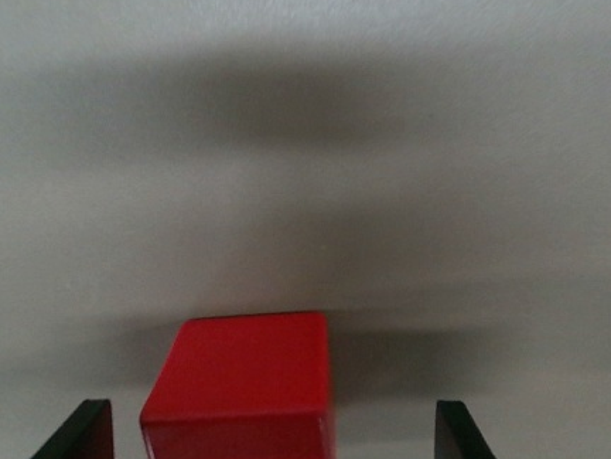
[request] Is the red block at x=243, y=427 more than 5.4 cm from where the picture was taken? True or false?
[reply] True
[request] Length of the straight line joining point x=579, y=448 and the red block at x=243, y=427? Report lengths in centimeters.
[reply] 13.2
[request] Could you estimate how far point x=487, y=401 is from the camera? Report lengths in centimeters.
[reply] 18.9
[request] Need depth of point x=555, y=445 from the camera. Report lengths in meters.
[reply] 0.196
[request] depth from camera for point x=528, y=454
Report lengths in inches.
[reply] 7.8
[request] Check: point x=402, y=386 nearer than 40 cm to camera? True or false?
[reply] True
